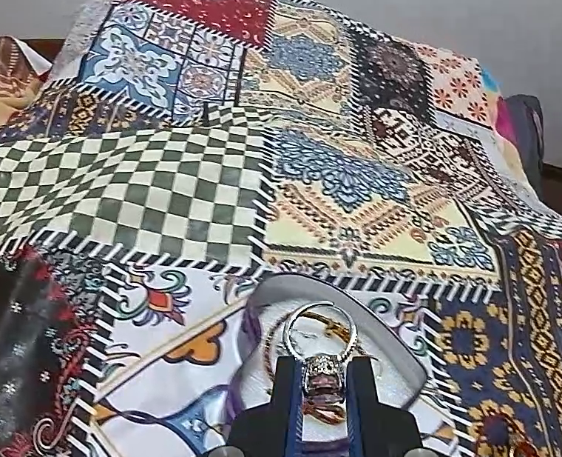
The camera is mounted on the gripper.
<question>Distance of point <512, 181> from the lens (millimeters)? Leave out the unit.</question>
<answer>630</answer>
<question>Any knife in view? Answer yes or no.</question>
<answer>No.</answer>
<question>Point to a patchwork quilt, then give the depth in millimeters.</question>
<answer><193, 195>, 295 mm</answer>
